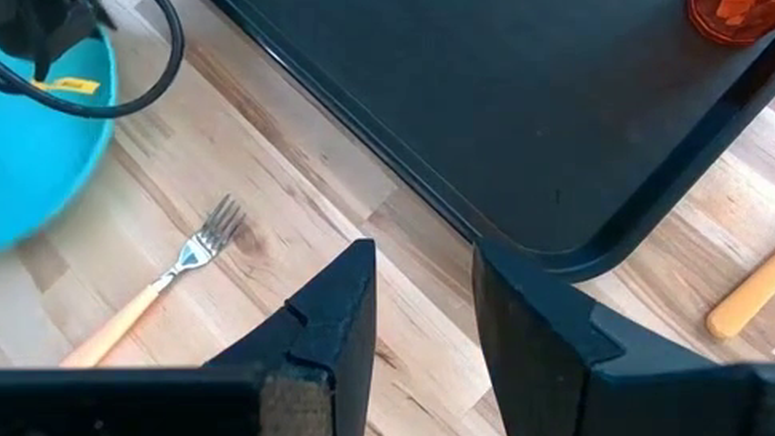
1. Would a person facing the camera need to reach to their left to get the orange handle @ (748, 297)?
yes
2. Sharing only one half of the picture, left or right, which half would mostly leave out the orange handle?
left
